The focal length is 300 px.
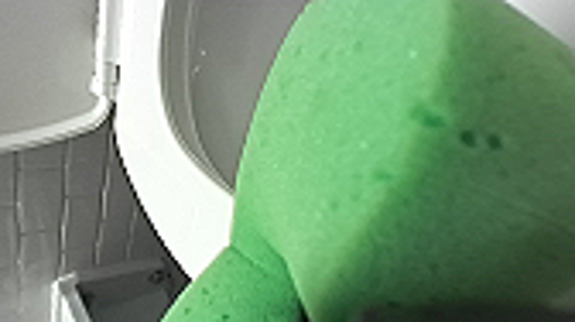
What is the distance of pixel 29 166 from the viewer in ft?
1.979

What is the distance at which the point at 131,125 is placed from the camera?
0.307 metres

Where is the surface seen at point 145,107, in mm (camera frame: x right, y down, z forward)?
(-133, -55, 295)

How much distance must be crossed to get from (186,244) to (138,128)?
0.435 ft

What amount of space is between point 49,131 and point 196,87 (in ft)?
0.549

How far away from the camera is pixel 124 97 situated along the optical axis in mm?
314

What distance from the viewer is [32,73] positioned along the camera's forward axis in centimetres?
31.2

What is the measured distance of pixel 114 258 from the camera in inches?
33.68

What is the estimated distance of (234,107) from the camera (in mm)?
337

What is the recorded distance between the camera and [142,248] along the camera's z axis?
2.979 feet

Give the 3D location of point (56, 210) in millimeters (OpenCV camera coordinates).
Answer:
(-512, 108, 683)

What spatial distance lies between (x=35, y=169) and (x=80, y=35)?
439 millimetres

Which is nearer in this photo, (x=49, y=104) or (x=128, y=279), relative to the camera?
(x=49, y=104)

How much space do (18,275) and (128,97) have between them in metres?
0.685

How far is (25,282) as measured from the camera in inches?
28.27

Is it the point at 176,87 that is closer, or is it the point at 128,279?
the point at 176,87

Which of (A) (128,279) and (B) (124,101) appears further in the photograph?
(A) (128,279)
